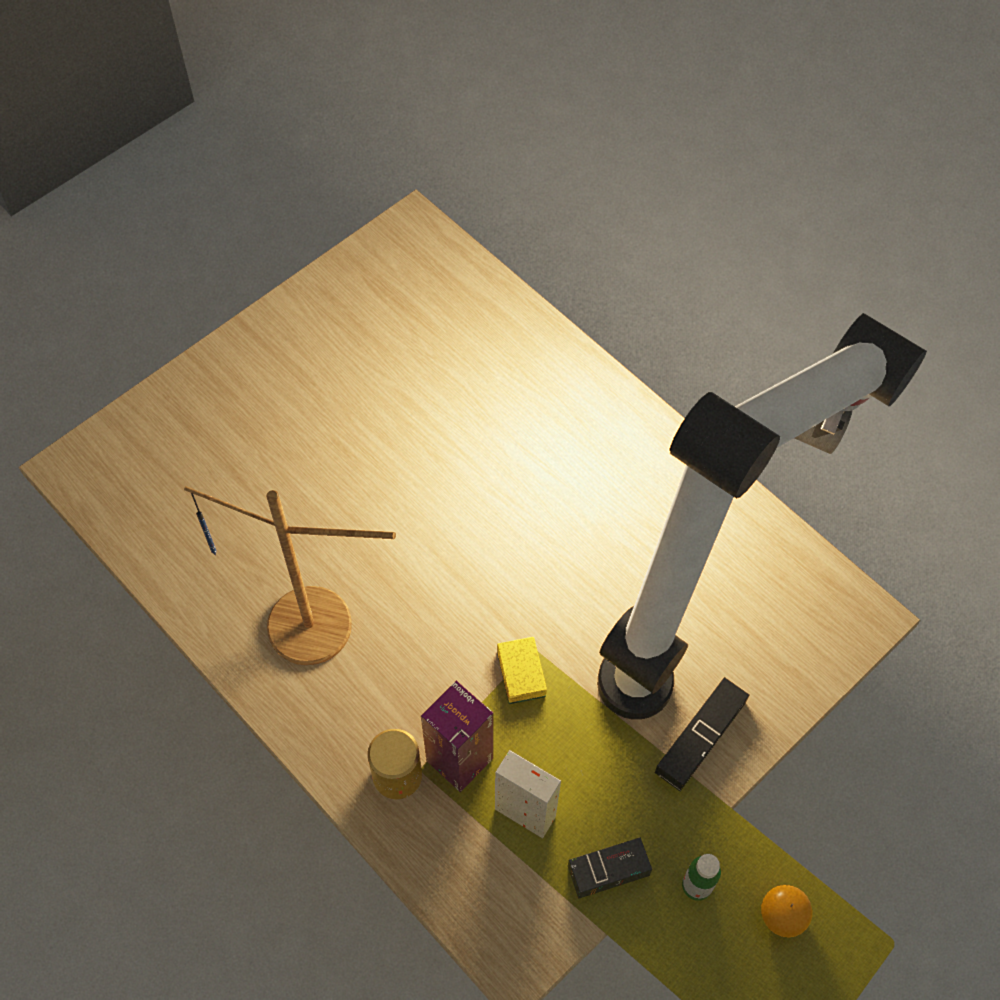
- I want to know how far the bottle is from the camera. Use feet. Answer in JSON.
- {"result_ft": 6.2}
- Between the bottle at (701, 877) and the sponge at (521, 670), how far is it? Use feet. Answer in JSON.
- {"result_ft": 1.4}
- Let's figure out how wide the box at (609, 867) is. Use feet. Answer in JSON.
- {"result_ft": 0.2}
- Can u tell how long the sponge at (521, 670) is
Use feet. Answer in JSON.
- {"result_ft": 0.3}
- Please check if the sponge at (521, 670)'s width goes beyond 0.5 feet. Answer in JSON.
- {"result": false}
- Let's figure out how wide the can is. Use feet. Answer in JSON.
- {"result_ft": 0.2}
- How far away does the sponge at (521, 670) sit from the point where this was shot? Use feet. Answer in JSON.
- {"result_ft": 7.0}
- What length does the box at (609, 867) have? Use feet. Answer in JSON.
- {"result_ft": 0.4}
